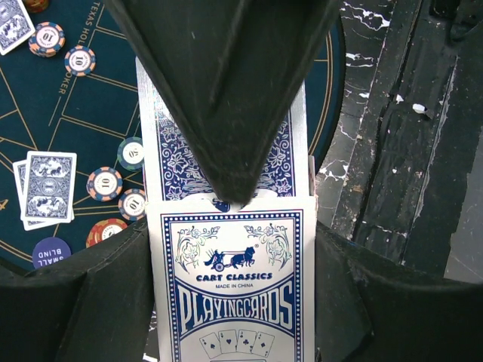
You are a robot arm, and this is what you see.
To bring the blue-backed card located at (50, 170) to the blue-white playing-card box located at (234, 268), is the motion to the right or to the left in the image?
(A) right
(B) left
(A) right

is the blue-backed card farther from the camera than the blue-white playing-card box located at (234, 268) or closer? pick one please
(A) farther
(B) closer
(A) farther

The blue-backed card narrower than 10cm?
(A) Yes
(B) No
(A) Yes

